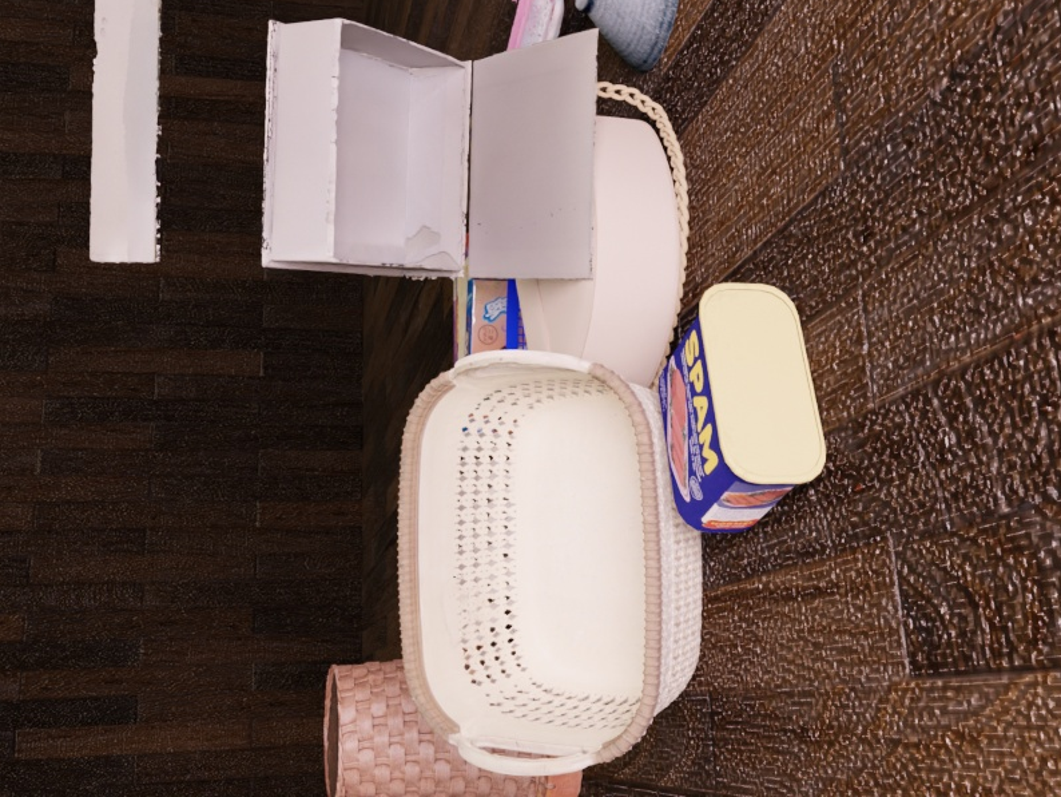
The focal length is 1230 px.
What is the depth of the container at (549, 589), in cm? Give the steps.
Endpoints: (549, 353), (549, 775)
Actual size: about 26.8 cm
Size in the image = 775 - 353 = 422 px
Distance = focal length * actual size / size in the image = 1230 * 26.8 / 422 = 78.1 cm
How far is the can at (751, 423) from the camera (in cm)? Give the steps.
Endpoints: (720, 283), (756, 524)
Actual size: about 13.6 cm
Size in the image = sqrt((756 - 720)^2 + (524 - 283)^2) = 244 px
Distance = focal length * actual size / size in the image = 1230 * 13.6 / 244 = 68.6 cm
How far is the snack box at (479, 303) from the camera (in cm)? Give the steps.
Endpoints: (457, 275), (457, 362)
Actual size: about 9.3 cm
Size in the image = 362 - 275 = 87 px
Distance = focal length * actual size / size in the image = 1230 * 9.3 / 87 = 131.5 cm
